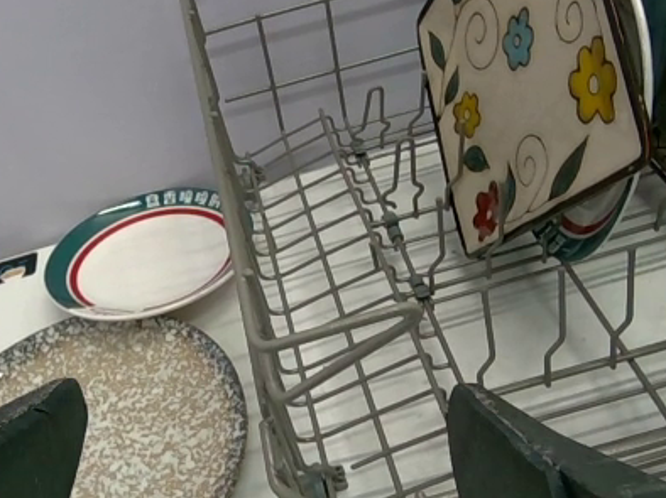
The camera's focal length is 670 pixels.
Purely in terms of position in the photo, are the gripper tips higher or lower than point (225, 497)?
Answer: Higher.
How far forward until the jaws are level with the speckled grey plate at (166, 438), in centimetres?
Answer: 16.6 centimetres.
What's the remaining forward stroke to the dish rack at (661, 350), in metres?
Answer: 0.192 metres.
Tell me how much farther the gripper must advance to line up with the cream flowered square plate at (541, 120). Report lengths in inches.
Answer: 11.0 inches.
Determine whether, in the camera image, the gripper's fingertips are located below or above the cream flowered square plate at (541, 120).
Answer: Below.
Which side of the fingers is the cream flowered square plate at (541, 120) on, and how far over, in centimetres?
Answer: Right by 16.4 centimetres.
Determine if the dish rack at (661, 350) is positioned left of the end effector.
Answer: No.
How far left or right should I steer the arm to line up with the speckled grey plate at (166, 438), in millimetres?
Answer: Left by 86 millimetres.
